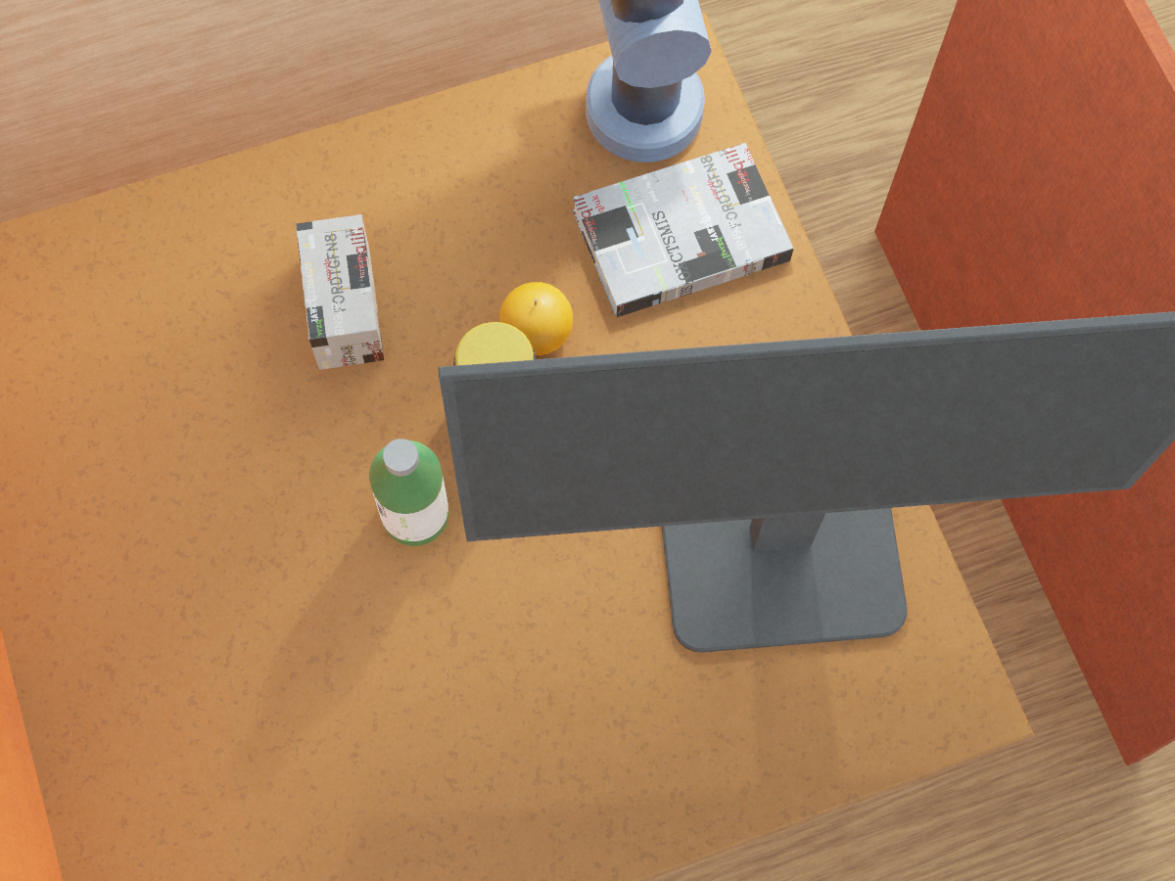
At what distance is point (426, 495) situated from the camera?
152.3cm

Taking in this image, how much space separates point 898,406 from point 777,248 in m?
0.478

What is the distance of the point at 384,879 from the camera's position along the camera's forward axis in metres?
1.516

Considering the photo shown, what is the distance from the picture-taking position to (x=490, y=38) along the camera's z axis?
201.8 cm

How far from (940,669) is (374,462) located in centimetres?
55.5

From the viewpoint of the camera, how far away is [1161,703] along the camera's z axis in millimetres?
2117

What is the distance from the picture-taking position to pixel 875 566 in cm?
161.6

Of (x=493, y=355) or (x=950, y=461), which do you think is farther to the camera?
(x=493, y=355)

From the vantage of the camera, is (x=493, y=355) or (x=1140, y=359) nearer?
(x=1140, y=359)

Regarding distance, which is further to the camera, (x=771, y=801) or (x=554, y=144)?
(x=554, y=144)

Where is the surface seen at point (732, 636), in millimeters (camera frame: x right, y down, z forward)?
(135, 182, 1589)

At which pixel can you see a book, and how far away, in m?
(681, 229), 1.722 m

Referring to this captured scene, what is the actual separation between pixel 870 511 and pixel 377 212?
0.582 m

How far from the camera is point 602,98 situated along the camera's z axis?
176.6cm

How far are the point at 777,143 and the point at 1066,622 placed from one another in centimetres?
84.3

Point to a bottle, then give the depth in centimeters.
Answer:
[409, 492], 151.3 centimeters

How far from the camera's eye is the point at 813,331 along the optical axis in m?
1.713

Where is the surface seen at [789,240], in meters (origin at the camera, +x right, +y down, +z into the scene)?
(0.203, -0.201, 1.720)

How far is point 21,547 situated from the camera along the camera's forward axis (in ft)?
5.318
